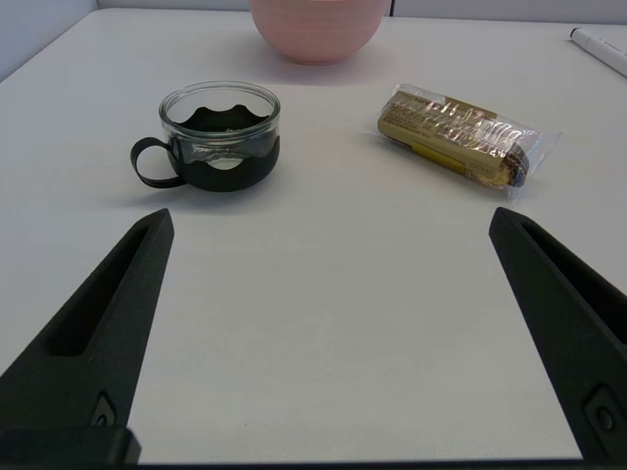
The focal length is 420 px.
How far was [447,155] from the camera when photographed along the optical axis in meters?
0.303

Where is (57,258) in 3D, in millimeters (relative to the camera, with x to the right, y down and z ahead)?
(-149, 14, 240)

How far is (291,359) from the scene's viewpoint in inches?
7.74

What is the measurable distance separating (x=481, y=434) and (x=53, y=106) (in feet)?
1.374

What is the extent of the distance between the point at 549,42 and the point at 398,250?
0.449 metres

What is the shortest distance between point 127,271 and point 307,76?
385 millimetres

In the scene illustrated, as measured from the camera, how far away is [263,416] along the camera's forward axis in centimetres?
17.6

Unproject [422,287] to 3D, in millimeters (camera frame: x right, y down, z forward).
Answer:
(59, 29, 231)

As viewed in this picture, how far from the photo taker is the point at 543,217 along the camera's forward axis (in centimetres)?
27.7

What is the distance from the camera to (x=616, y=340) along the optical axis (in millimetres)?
75

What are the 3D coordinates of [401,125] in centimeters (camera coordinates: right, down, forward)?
(6.6, -8.3, 32.0)

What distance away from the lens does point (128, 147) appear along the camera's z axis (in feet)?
1.076

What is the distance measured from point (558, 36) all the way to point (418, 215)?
0.444 m

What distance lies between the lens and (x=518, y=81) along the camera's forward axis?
0.438 metres

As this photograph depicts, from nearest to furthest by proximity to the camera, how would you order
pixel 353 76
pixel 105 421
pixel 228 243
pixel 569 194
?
pixel 105 421 → pixel 228 243 → pixel 569 194 → pixel 353 76

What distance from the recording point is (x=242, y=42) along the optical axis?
0.503 metres

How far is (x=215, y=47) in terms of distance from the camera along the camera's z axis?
0.490 meters

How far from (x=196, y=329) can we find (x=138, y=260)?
11.9 centimetres

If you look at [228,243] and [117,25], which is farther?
[117,25]

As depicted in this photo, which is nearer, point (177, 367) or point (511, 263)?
point (511, 263)

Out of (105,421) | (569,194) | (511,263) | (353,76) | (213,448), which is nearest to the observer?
(105,421)

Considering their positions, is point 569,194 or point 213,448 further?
point 569,194

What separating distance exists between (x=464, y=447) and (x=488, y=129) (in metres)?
0.210
